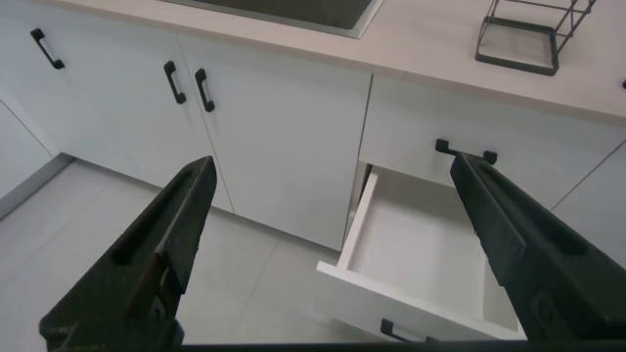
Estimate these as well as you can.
<question>need distance the spot at pixel x=324, y=293 to the spot at pixel x=71, y=229
1. 38.9 in
2. 58.6 in
3. 25.9 in</question>
<answer>1. 38.9 in</answer>
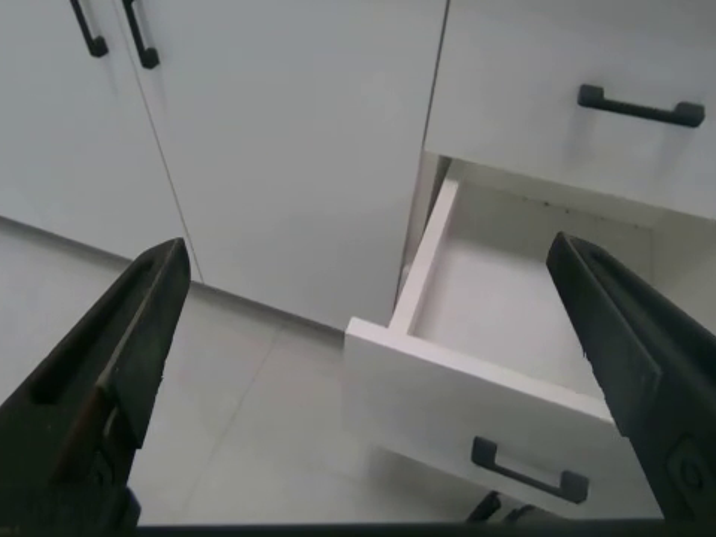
<question>need distance the spot at pixel x=33, y=255 to the spot at pixel x=390, y=391
1. 82.6 in
2. 181.6 in
3. 37.5 in</question>
<answer>3. 37.5 in</answer>
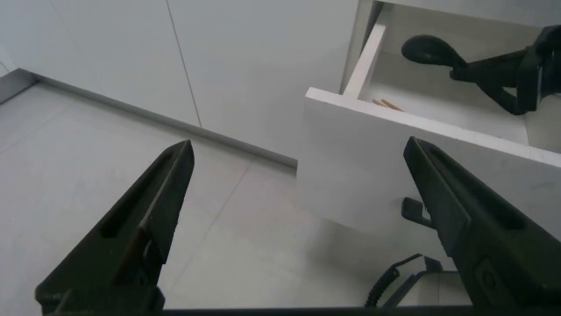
<question>need distance the spot at pixel x=261, y=190 to the spot at pixel x=234, y=192
1. 5.2 in
2. 2.9 in
3. 9.2 in</question>
<answer>2. 2.9 in</answer>
